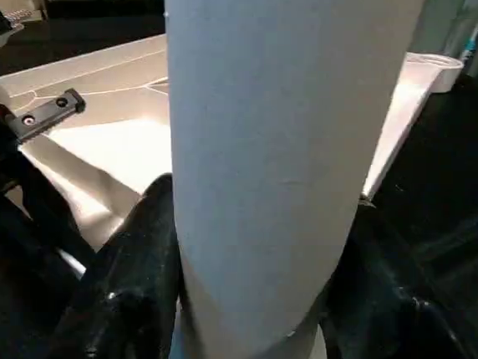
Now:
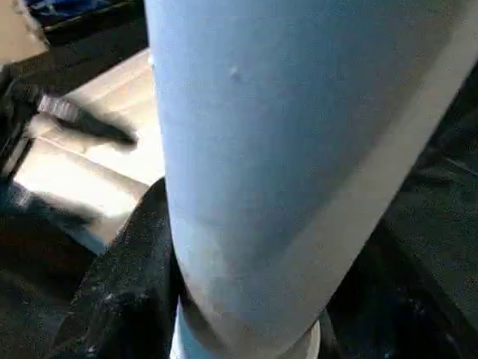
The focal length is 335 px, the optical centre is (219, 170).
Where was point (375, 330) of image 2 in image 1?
on the gripper
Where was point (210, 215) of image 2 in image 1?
moved
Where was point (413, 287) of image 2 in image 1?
on the gripper
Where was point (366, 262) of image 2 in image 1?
on the gripper
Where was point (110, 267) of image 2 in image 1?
on the gripper
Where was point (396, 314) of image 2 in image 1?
on the gripper
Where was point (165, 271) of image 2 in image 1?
on the gripper
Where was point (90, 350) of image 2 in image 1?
on the gripper
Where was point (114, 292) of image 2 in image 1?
on the gripper
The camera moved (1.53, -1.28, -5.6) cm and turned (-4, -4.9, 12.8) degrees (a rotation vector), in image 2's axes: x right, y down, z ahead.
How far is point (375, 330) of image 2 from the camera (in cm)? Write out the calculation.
In image 1: it moves with the camera, so can't triangulate
Depth ≈ 6.7 cm
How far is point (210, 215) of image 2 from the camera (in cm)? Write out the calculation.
In image 1: it moved, so can't triangulate
Depth ≈ 5.7 cm
